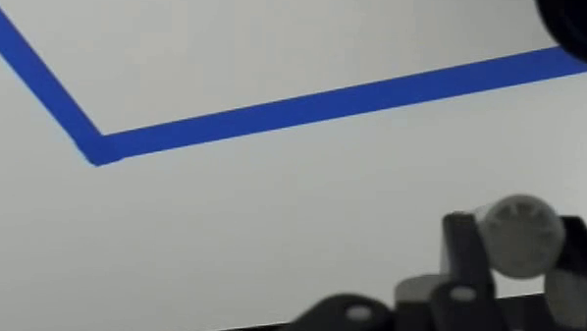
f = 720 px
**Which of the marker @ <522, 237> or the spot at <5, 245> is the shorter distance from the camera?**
marker @ <522, 237>

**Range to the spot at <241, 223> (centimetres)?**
57.3

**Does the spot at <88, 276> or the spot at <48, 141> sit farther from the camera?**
spot at <88, 276>

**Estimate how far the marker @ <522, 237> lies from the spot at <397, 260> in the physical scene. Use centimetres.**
42.9

